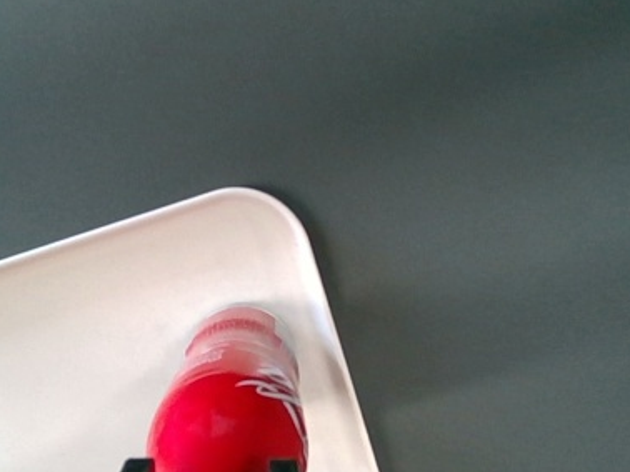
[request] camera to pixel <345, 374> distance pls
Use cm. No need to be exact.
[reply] 31 cm
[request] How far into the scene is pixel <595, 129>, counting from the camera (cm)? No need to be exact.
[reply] 31 cm
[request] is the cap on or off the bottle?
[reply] cap is on
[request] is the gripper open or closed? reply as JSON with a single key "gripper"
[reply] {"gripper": "open"}
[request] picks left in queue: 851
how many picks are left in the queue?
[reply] There are 851 picks left in the queue.
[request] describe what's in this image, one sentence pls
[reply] A red bottle with white script lettering is on a pale tray with rounded corners, which sits on a dark grey surface, with two dark gripper tips at the bottom edge.
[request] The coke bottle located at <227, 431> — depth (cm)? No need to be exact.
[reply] 16 cm
